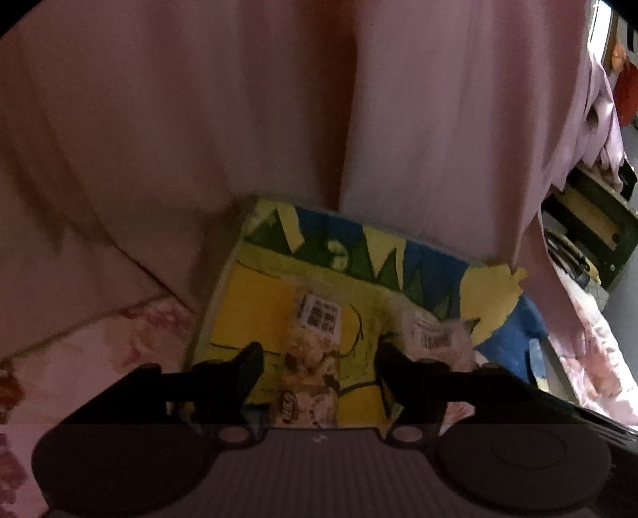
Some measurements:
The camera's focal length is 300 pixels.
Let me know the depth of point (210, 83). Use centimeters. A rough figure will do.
Roughly 18 cm.
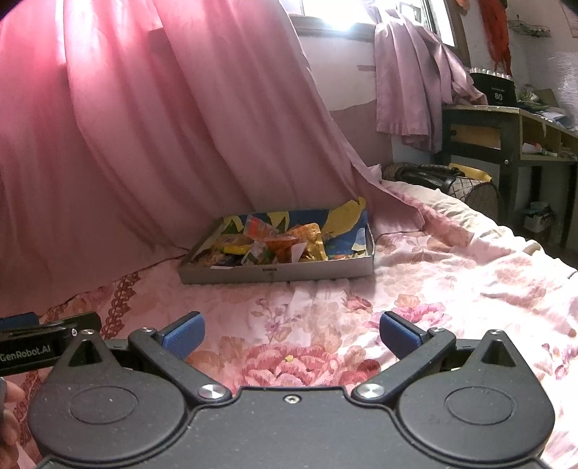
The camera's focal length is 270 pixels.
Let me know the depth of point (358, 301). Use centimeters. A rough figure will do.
Roughly 39 cm.
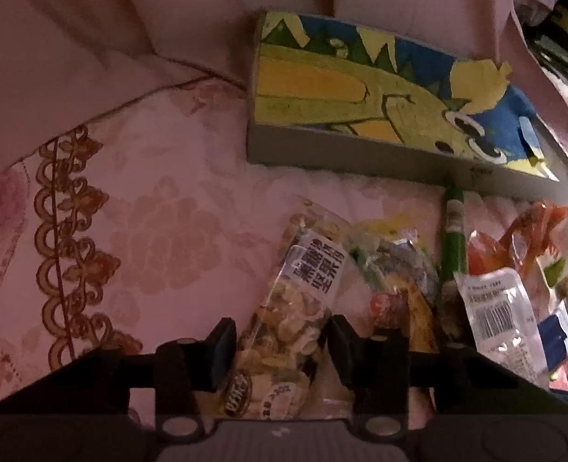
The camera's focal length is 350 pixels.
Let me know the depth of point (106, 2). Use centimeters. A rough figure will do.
Roughly 24 cm.
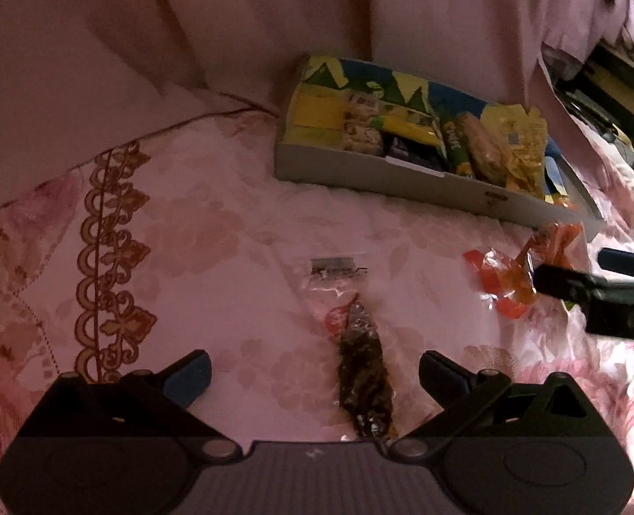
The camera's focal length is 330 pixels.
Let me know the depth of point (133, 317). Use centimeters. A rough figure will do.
Roughly 16 cm.
